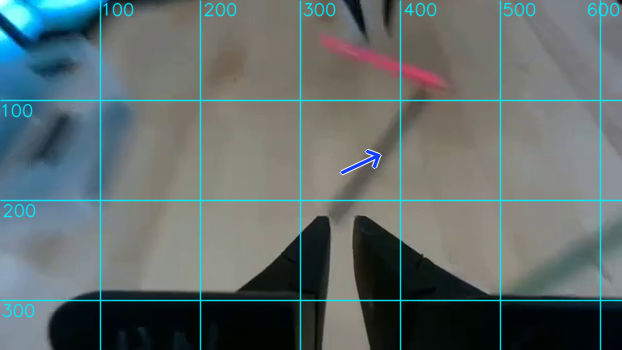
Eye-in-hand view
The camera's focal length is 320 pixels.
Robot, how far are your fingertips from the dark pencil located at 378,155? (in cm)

17.8cm.

